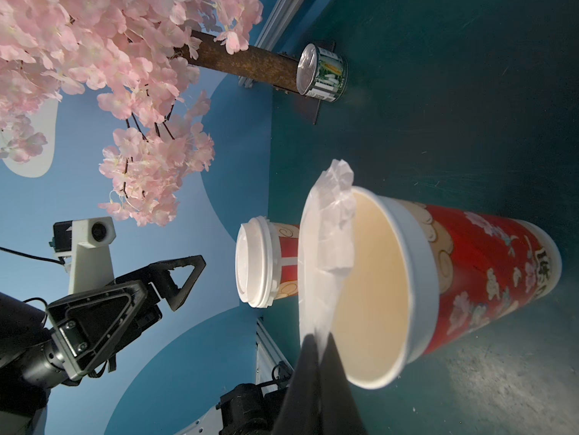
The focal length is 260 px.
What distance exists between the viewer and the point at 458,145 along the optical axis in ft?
0.786

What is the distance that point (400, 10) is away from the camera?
312 millimetres

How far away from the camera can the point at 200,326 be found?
0.783m

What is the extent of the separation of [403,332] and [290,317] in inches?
21.21

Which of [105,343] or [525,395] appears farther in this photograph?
[105,343]

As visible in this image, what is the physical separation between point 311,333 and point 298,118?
1.844 feet

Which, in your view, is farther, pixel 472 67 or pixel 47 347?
pixel 47 347

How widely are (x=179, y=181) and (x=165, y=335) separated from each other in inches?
18.61

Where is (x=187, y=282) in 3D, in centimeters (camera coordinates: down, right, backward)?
(7.8, -12.9, -34.7)

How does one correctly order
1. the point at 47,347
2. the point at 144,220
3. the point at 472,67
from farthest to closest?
the point at 144,220 → the point at 47,347 → the point at 472,67

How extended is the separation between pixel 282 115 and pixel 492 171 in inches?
22.36

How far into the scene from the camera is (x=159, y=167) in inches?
16.20

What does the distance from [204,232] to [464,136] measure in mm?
678

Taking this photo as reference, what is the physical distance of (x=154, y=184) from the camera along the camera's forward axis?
0.448 meters

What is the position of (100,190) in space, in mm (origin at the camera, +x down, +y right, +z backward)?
(-61, -455, -666)

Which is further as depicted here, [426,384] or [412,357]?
[426,384]

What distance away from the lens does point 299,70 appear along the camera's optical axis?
1.473 ft

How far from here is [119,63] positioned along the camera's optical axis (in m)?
0.358

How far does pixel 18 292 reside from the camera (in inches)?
25.08

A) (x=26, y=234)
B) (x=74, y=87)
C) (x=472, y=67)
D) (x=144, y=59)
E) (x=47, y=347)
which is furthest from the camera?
(x=26, y=234)

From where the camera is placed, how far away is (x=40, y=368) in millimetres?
311

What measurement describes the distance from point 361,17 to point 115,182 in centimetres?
49.0

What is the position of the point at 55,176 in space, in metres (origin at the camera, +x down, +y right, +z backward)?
(-0.088, -0.533, -0.635)
